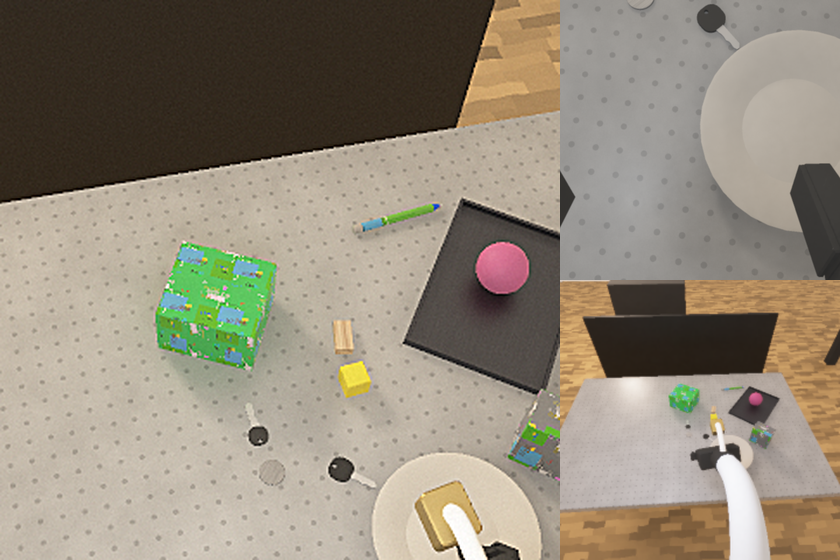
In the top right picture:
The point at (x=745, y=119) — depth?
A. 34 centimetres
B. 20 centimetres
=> B. 20 centimetres
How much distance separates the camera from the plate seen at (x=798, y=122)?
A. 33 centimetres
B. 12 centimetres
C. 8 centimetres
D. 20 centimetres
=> D. 20 centimetres
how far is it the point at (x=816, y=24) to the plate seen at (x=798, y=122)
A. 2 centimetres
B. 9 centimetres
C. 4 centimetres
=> B. 9 centimetres
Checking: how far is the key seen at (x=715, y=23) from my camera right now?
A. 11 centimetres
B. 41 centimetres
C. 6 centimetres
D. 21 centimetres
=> D. 21 centimetres
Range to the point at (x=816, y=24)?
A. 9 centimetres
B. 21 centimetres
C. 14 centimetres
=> B. 21 centimetres
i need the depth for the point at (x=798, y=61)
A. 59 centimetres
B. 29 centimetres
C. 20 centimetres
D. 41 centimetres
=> C. 20 centimetres
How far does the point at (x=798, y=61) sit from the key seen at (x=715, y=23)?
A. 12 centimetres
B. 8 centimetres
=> B. 8 centimetres
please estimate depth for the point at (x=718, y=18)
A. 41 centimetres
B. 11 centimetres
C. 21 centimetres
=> C. 21 centimetres
